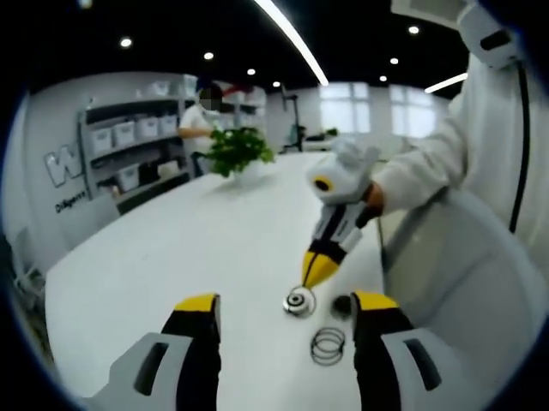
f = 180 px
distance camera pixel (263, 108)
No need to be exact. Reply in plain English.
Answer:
Along the camera's viewing axis, pixel (263, 108) is 426 cm out.
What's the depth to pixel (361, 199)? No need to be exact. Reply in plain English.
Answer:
The distance from the camera to pixel (361, 199) is 23 cm.
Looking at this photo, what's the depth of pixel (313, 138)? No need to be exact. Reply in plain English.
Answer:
From the lens, pixel (313, 138) is about 364 cm away.
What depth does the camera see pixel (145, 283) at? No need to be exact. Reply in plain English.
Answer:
In camera coordinates, pixel (145, 283) has a depth of 32 cm.
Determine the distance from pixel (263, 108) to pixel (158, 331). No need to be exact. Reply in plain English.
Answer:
As the crow flies, pixel (263, 108) to pixel (158, 331) is 500 cm.
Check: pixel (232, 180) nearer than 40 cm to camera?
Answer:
No.
